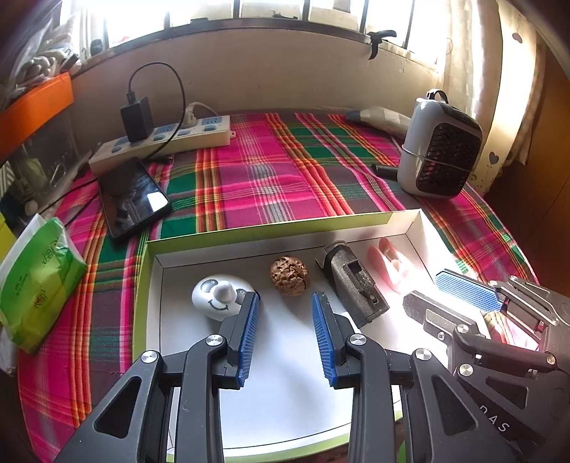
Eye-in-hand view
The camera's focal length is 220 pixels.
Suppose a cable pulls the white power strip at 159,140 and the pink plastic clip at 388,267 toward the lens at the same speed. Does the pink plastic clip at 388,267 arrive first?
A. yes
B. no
A.

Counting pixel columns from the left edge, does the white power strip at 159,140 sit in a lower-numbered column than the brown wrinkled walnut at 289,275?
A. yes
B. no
A.

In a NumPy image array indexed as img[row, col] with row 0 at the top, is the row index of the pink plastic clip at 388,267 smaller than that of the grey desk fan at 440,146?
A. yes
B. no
B.

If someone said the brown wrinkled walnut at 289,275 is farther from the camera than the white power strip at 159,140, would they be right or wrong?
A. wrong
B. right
A.

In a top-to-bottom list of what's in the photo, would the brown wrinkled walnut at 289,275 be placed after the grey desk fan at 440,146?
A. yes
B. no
A.

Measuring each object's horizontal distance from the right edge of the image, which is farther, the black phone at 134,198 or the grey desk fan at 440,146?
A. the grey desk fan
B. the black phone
B.

